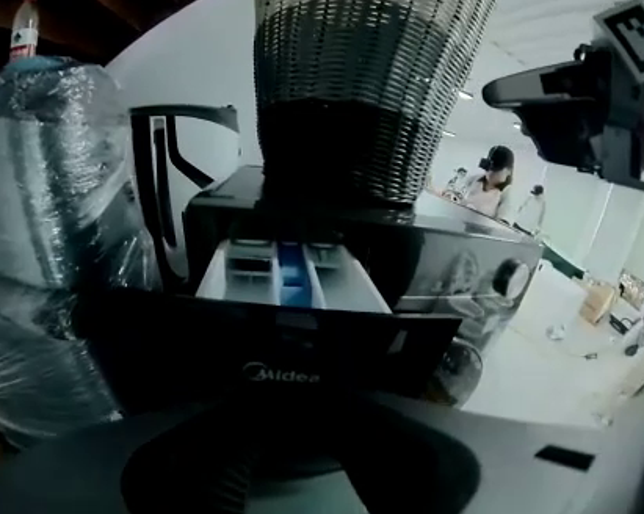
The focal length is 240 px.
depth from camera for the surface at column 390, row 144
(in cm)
33
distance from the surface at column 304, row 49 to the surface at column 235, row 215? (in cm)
26
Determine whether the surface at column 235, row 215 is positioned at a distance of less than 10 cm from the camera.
no
